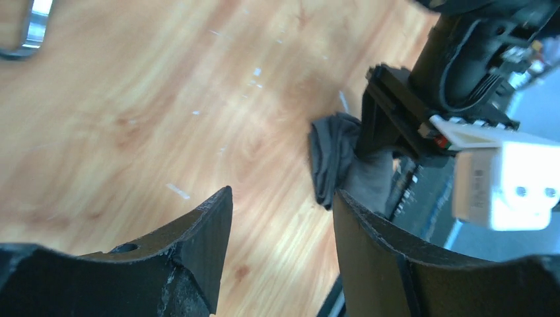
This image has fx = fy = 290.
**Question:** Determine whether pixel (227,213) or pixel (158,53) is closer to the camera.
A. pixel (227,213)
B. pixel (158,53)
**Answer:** A

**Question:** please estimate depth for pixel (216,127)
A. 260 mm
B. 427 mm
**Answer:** A

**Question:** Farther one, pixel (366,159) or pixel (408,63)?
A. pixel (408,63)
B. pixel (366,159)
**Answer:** A

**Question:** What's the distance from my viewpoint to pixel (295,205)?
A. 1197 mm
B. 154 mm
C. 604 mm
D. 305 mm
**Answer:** D

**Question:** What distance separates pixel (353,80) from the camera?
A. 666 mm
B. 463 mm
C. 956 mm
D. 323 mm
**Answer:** D

